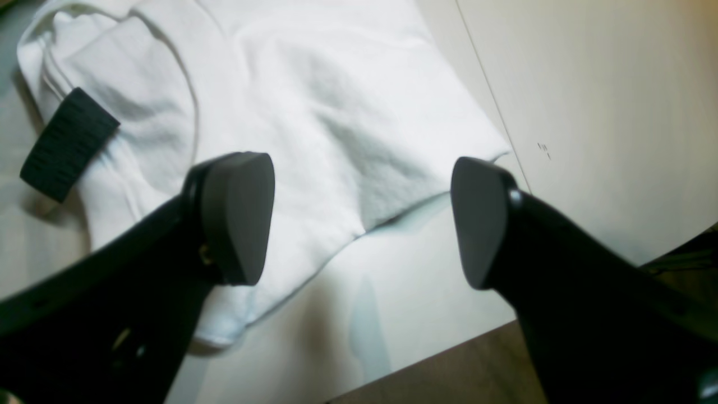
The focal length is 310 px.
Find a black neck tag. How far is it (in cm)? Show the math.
Position in the image: (67, 142)
Edges: (35, 188), (98, 104)
Span in the image = √((98 - 35)² + (188 - 104)²) = 105 px
True span ≈ 4.5 cm
Distance = focal length · true span / span in the image = 310 · 4.5 / 105 = 13.3 cm
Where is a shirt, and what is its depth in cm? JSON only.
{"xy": [314, 112], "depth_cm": 18.6}
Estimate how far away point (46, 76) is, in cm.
14.0
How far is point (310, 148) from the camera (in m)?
0.183
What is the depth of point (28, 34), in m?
0.153
